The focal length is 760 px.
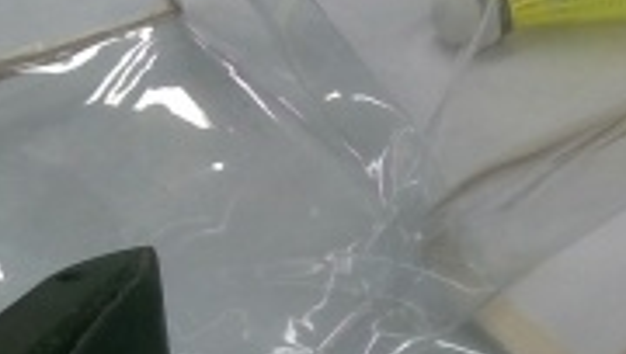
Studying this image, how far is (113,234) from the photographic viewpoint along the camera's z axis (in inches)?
9.09

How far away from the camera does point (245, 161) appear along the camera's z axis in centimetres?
24.9

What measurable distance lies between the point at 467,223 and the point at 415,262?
0.022 m

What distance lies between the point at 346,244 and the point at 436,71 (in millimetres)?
93

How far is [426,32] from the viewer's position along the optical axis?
300 mm

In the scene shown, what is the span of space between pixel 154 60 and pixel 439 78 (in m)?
0.106

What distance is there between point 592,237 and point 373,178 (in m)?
0.070

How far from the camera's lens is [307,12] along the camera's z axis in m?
0.316

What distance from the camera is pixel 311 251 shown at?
0.714 ft

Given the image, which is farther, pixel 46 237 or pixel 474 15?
pixel 474 15

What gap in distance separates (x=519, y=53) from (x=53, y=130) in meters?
0.168

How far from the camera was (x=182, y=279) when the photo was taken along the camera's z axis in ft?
0.705

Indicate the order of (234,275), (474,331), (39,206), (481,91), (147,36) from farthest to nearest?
(147,36) > (481,91) > (39,206) > (234,275) > (474,331)

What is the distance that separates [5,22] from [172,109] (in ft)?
0.326

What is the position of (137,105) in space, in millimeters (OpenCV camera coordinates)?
(-59, -24, 277)

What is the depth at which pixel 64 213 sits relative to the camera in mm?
239

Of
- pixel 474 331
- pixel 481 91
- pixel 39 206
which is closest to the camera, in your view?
pixel 474 331

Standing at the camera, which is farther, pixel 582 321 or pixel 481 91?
pixel 481 91

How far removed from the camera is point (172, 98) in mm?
278

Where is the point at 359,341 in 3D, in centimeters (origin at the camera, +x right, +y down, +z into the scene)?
(1.2, 4.2, 18.9)

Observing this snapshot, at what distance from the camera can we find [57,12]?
0.331 metres

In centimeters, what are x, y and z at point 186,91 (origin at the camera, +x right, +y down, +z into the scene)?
(-4.4, -3.0, 28.1)
